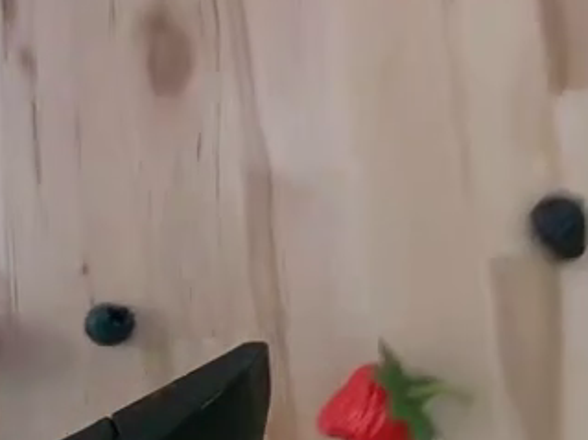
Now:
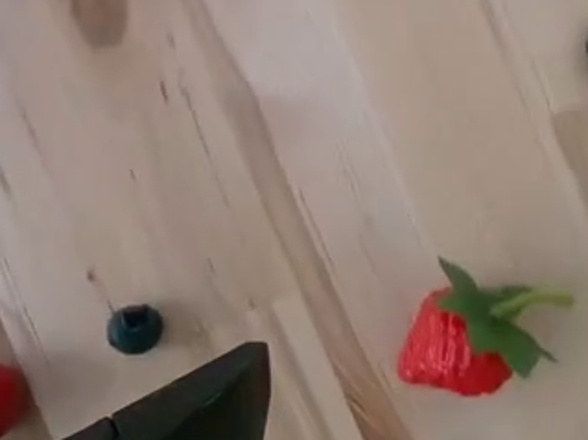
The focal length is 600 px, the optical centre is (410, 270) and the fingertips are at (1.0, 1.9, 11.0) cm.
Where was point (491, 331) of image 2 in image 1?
[404, 407]
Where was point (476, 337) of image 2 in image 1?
[394, 407]
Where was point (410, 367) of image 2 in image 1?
[329, 421]
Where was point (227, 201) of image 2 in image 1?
[220, 244]
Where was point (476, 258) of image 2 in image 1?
[405, 347]
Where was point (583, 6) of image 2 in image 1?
[534, 184]
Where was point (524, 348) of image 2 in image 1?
[425, 428]
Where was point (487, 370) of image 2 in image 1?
[393, 437]
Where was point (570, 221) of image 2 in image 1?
[483, 340]
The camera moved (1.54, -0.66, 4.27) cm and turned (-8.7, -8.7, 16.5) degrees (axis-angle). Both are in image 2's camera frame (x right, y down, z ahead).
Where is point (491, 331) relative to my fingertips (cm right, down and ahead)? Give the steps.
Same point in image 1: (404, 407)
Lens distortion: small
With the camera's turn undone = (404, 407) rotated by (8.7, 8.7, -16.5) degrees = (520, 299)
Disparity in y = 299 - 331 = -32 px
Pixels from centre = 299 - 270 = 29 px
Depth = (focal length * move down - pixels from centre * move ahead) / disparity = (600 * (-0.66) - 29 * 4.27) / (-32) = (-396 - 123.83) / (-32) = -519.83 / (-32) = 16.2 cm
Right of the camera = (x - centre x) * depth / focal length = (491 - 410) * 16.2 / 600 = 2.2 cm
Down from the camera = (y - centre y) * depth / focal length = (331 - 270) * 16.2 / 600 = 1.6 cm
From the fingertips = (right, down, depth) - fingertips = (2.2, 1.6, 16.2) - (1.0, 1.9, 11.0) = (1.2, -0.3, 5.2) cm
Would closing now pinch that exact spot? no
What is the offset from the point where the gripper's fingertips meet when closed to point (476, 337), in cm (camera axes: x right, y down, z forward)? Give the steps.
Same point in image 1: (394, 407)
Lens distortion: small
With the camera's turn undone = (394, 407) rotated by (8.7, 8.7, -16.5) degrees = (510, 302)
Disparity in y = 302 - 337 = -35 px
Pixels from centre = 302 - 270 = 32 px
Depth = (focal length * move down - pixels from centre * move ahead) / disparity = (600 * (-0.66) - 32 * 4.27) / (-35) = (-396 - 136.64) / (-35) = -532.64 / (-35) = 15.2 cm
Right of the camera = (x - centre x) * depth / focal length = (476 - 410) * 15.2 / 600 = 1.7 cm
Down from the camera = (y - centre y) * depth / focal length = (337 - 270) * 15.2 / 600 = 1.7 cm
From the fingertips = (right, down, depth) - fingertips = (1.7, 1.7, 15.2) - (1.0, 1.9, 11.0) = (0.7, -0.2, 4.2) cm
Would closing now pinch that exact spot? no
